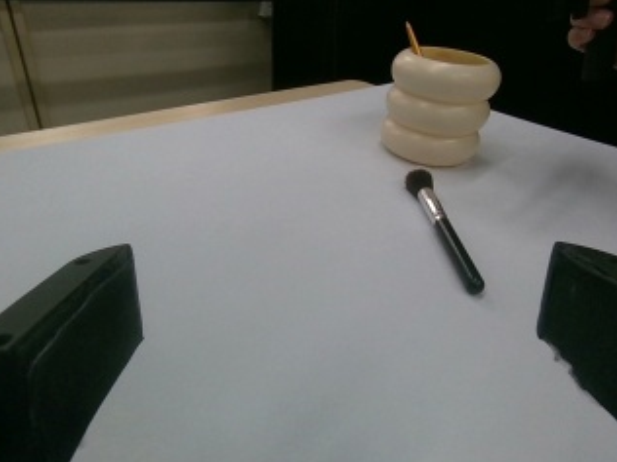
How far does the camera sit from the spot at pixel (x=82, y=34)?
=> 1317 mm
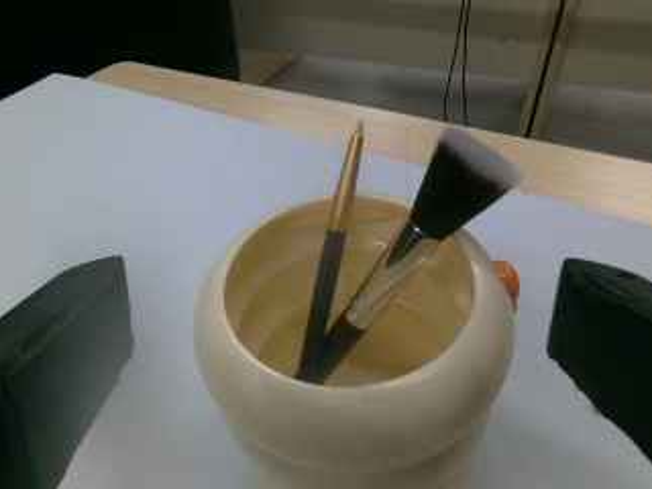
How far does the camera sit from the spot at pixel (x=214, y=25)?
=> 1238 mm
